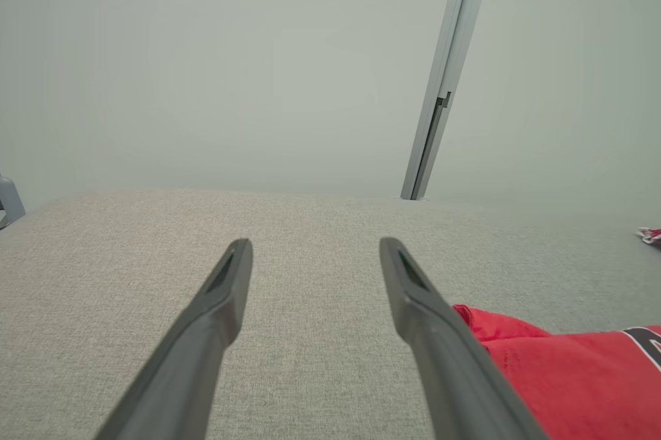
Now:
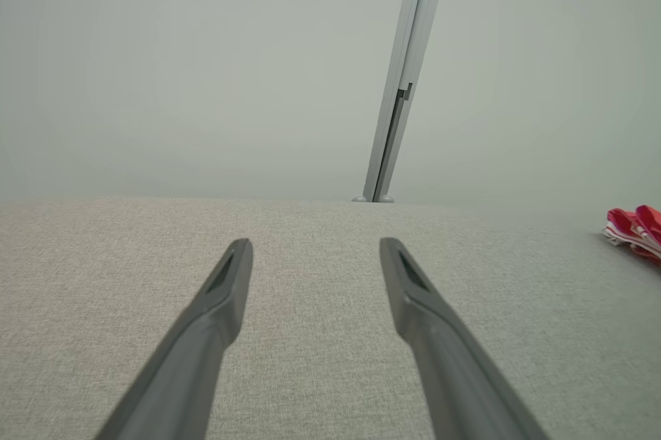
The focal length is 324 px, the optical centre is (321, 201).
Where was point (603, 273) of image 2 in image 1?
[631, 265]
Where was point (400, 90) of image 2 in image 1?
[439, 99]
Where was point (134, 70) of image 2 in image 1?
[204, 81]
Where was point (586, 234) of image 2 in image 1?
[619, 233]
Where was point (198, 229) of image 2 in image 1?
[266, 214]
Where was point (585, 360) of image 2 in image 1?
[606, 331]
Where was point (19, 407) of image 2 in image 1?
[154, 330]
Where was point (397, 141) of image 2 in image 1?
[436, 145]
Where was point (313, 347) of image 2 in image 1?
[370, 304]
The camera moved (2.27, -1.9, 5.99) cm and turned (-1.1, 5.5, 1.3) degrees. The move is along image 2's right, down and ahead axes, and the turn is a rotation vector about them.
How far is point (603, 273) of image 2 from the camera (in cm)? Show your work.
Same point in image 1: (631, 265)
Lens distortion: too large to triangulate
Estimated depth ≈ 35.4 cm
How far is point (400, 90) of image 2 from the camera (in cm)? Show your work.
Same point in image 1: (439, 99)
Lens distortion: small
Without the rotation = (439, 99) rotated by (1.1, -5.5, -1.3) degrees = (403, 93)
Shift in x = 403 - 400 = 3 px, too small to triangulate
Estimated depth ≈ 66.1 cm
